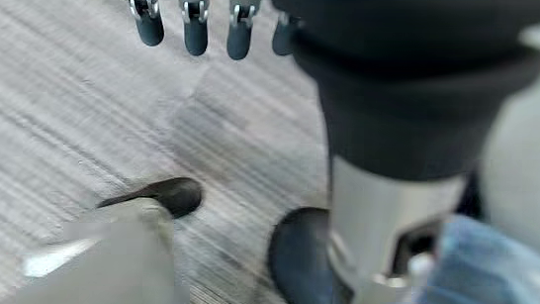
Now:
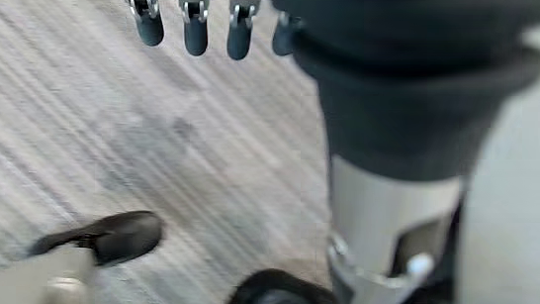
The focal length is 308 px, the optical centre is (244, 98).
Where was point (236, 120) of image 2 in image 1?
[247, 79]
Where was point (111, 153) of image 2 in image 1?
[144, 127]
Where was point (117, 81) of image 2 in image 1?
[136, 64]
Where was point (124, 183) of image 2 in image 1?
[160, 150]
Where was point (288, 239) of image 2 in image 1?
[312, 176]
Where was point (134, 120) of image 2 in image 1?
[156, 94]
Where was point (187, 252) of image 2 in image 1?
[225, 200]
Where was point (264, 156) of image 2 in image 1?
[279, 108]
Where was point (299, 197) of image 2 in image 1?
[317, 139]
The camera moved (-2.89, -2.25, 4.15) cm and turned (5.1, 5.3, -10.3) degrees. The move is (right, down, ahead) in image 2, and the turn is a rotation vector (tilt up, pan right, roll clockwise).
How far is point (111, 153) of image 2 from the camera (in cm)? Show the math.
In image 1: (144, 127)
Lens distortion: small
With the camera's turn undone = (144, 127) rotated by (-5.1, -5.3, 10.3) degrees = (104, 134)
Disparity in y = 134 - 153 = -19 px
Pixels from centre = 134 - 98 = 36 px
Depth = (focal length * move down - pixels from centre * move ahead) / disparity = (308 * (-2.25) - 36 * 4.15) / (-19) = (-693 - 149.4) / (-19) = -842.4 / (-19) = 44.3 cm
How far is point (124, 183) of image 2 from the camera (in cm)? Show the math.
In image 1: (160, 150)
Lens distortion: small
With the camera's turn undone = (160, 150) rotated by (-5.1, -5.3, 10.3) degrees = (116, 161)
Disparity in y = 161 - 183 = -22 px
Pixels from centre = 161 - 98 = 63 px
Depth = (focal length * move down - pixels from centre * move ahead) / disparity = (308 * (-2.25) - 63 * 4.15) / (-22) = (-693 - 261.45) / (-22) = -954.45 / (-22) = 43.4 cm
